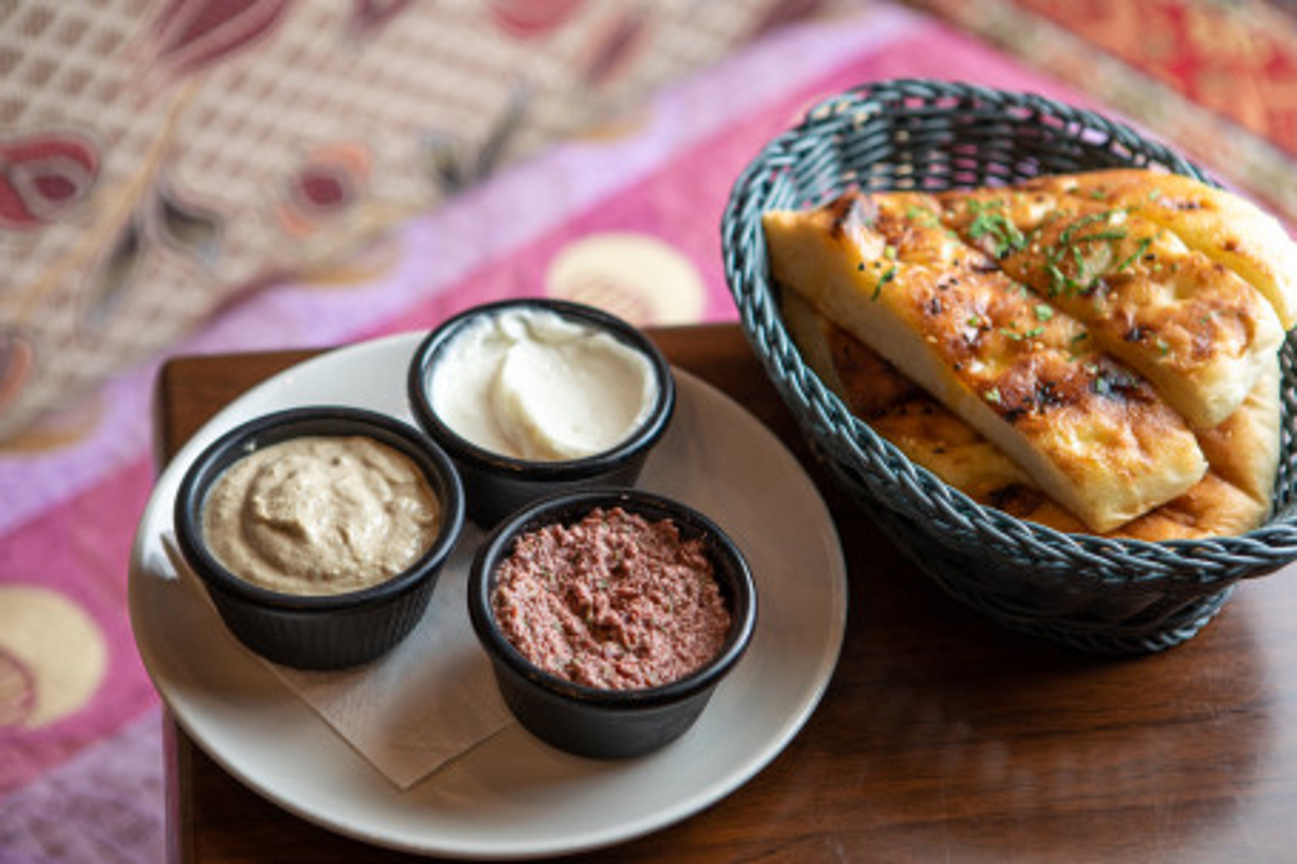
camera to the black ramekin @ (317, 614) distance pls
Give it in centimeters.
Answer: 51.8 centimeters
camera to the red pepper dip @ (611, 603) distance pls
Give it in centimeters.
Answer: 52.8 centimeters
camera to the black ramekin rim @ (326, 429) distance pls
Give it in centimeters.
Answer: 56.7 centimeters
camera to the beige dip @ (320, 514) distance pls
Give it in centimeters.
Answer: 53.8 centimeters
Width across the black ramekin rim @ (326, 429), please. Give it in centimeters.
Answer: 7.6 centimeters
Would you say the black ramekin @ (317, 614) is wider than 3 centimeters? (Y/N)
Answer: Y
